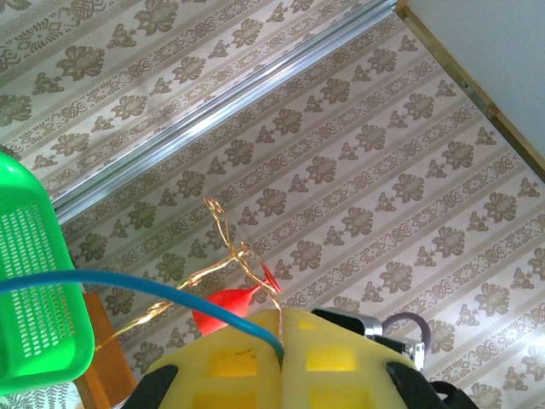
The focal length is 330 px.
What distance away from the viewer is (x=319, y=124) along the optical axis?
772 mm

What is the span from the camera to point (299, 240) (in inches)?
28.70

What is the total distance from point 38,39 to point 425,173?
0.727 metres

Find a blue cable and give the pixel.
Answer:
(128, 285)

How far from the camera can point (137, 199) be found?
30.61 inches

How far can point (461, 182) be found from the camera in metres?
0.721

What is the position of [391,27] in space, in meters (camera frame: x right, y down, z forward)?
(0.281, -0.430, 0.798)

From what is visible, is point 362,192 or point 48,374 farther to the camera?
point 362,192

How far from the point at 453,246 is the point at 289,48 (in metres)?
0.571

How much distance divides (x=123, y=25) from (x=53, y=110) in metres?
0.189

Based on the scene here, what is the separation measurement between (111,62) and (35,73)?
108 millimetres

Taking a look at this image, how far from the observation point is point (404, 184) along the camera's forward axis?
73.1cm

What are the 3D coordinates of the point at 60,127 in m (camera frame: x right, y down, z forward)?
(-0.384, -0.139, 0.586)

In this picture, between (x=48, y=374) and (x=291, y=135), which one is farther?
(x=291, y=135)

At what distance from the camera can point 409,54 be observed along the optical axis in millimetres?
783

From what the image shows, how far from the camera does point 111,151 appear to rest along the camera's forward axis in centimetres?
72.5

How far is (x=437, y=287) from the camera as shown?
2.253ft
